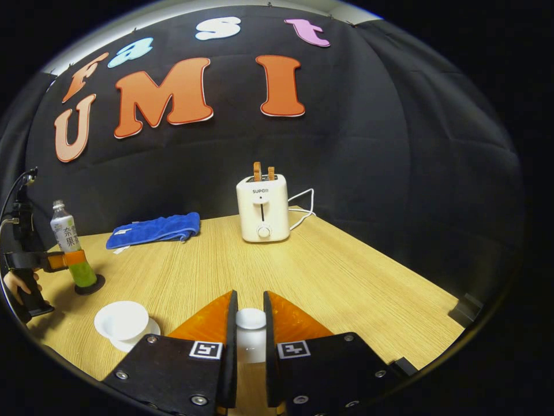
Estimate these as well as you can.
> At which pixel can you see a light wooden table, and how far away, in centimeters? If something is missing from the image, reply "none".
(x=350, y=277), 27.0 cm
